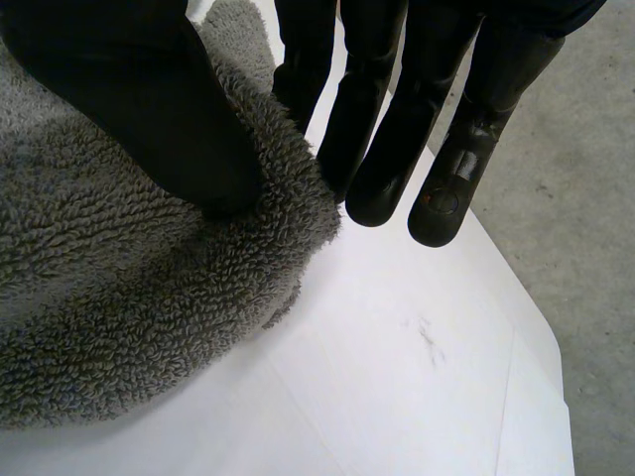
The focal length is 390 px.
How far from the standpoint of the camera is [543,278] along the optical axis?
2.103 feet

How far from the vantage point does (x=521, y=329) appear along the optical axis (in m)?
0.528

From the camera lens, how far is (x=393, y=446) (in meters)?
0.242

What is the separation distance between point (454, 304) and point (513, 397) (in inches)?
4.37

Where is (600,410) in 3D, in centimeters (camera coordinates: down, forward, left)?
(29.8, 65.8, -48.7)

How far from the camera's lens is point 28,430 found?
12.5 cm

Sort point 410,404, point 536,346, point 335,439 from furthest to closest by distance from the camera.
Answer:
point 536,346
point 410,404
point 335,439

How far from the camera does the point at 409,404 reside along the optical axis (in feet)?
0.897

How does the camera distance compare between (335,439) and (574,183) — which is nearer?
(335,439)

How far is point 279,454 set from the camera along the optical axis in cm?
18.5

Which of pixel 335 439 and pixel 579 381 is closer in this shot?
pixel 335 439

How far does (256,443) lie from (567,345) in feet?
2.174

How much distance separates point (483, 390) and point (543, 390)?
172 mm

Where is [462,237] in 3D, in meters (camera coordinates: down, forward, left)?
(0.004, 0.548, -0.209)

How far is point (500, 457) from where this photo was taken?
0.324 meters

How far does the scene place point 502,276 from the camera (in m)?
0.595

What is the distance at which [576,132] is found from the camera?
1.837 ft

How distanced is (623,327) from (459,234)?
320mm

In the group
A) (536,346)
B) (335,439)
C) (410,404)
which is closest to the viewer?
(335,439)

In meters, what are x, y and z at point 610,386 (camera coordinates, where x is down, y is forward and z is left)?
(0.250, 0.639, -0.490)

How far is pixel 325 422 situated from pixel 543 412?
0.352 meters

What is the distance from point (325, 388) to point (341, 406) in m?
0.015

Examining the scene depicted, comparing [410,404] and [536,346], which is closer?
[410,404]
